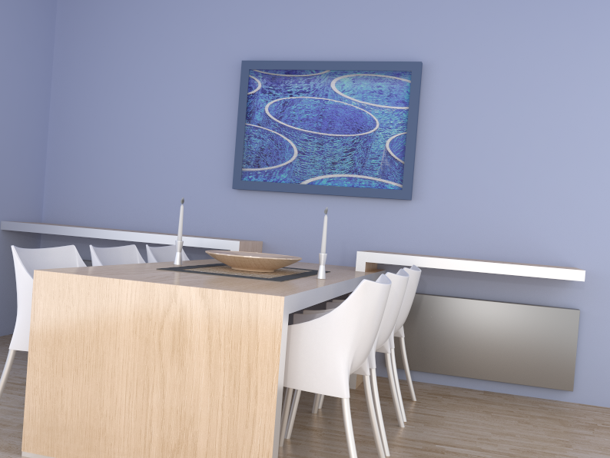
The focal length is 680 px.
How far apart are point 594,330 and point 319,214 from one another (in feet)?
6.24

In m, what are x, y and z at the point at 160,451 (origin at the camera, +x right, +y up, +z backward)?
(-0.52, -0.80, -2.43)

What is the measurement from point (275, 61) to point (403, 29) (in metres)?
0.89

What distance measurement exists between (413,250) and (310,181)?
83 centimetres

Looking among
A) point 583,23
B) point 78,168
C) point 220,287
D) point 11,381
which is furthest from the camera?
point 78,168

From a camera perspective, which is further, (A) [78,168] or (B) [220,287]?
(A) [78,168]

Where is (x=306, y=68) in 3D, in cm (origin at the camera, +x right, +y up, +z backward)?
(1, 110, -467)

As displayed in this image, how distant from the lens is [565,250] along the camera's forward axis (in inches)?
169

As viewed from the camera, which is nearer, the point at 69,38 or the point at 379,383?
the point at 379,383

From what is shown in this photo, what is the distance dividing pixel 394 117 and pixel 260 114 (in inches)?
36.9

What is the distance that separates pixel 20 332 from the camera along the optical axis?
2773 mm

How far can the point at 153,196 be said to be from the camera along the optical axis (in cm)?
504

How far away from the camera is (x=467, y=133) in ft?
14.6

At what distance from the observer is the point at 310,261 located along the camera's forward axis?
4713mm

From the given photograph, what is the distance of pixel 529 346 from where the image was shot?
4.25 m

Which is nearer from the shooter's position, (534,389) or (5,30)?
(534,389)

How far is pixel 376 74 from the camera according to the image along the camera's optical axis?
4550 millimetres

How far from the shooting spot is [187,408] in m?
2.40

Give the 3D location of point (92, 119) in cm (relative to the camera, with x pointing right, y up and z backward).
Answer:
(-162, 83, -518)

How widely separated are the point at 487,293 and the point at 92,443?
2.76 m

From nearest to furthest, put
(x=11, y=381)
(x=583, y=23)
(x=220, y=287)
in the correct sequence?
1. (x=220, y=287)
2. (x=11, y=381)
3. (x=583, y=23)

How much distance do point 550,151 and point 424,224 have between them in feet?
2.97

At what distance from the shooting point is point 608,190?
4224mm
